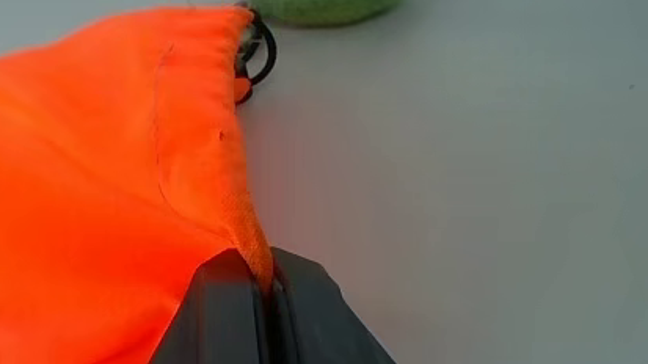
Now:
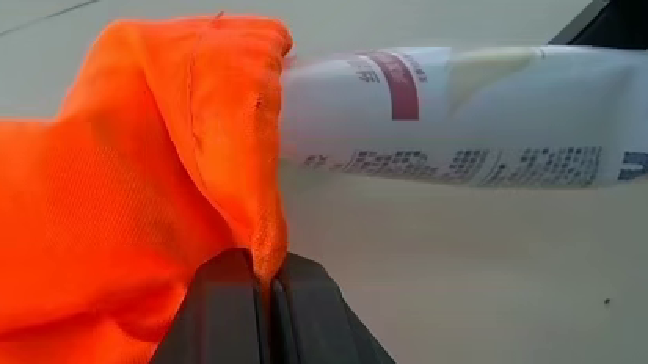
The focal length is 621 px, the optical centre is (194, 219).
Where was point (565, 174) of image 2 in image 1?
moved
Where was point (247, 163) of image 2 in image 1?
moved
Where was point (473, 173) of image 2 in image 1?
moved
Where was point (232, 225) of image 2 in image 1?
moved
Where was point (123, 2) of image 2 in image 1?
out of view
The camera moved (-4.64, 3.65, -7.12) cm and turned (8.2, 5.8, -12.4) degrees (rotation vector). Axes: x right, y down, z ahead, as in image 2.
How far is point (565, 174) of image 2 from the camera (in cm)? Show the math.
Match in image 1: it moved, so can't triangulate
Depth by eye: about 14.8 cm
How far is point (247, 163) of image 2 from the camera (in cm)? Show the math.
Match in image 1: it moved, so can't triangulate
Depth by eye: about 9.8 cm
